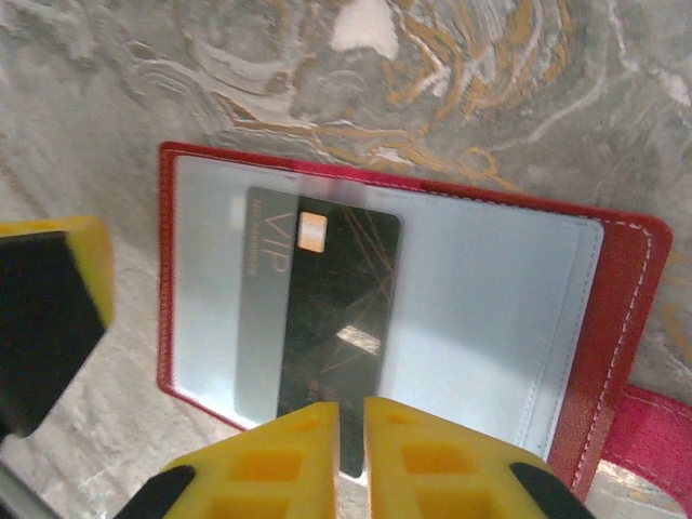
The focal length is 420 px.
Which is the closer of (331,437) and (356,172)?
(331,437)

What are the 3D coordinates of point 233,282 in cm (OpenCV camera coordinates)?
(-4.3, 0.9, 15.9)

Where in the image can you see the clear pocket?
[475,313]

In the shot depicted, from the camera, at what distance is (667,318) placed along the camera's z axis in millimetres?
97

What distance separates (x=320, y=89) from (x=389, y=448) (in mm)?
103

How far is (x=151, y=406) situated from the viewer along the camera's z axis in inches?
7.72

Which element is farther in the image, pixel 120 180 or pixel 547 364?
pixel 120 180

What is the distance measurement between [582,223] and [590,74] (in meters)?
0.034

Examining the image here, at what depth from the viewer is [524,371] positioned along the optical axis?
114mm

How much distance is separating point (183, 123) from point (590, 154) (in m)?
0.134

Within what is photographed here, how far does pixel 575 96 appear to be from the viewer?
0.098 metres

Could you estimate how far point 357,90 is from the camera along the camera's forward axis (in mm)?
123

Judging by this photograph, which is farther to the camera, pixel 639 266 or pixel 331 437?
pixel 639 266

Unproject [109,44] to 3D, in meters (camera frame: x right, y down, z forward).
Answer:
(-0.095, -0.086, 0.168)

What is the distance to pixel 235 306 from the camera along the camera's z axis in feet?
0.525

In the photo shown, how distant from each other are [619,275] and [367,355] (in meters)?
0.074

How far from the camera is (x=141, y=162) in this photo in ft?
0.561

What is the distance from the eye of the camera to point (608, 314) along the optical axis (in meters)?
0.103
